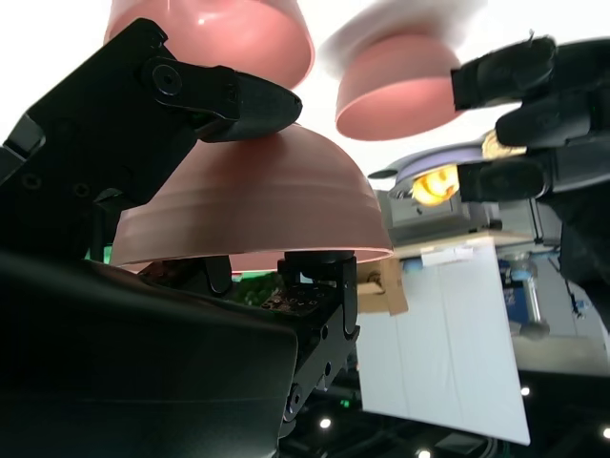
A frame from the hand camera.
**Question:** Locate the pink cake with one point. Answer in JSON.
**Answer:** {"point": null}

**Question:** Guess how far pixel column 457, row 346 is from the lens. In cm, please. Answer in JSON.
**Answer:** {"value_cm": 191.9}

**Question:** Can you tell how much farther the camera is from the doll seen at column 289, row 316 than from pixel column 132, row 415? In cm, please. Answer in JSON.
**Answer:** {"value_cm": null}

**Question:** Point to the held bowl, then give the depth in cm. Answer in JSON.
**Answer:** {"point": [257, 210], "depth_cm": 10.9}

